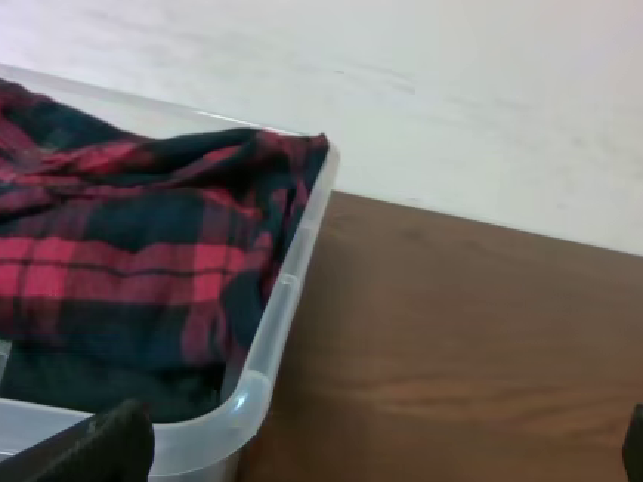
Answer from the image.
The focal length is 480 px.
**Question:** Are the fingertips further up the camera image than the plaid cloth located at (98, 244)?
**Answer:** No

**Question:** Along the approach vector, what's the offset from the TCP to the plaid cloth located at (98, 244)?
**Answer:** Approximately 11.6 cm

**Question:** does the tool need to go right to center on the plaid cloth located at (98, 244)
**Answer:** No

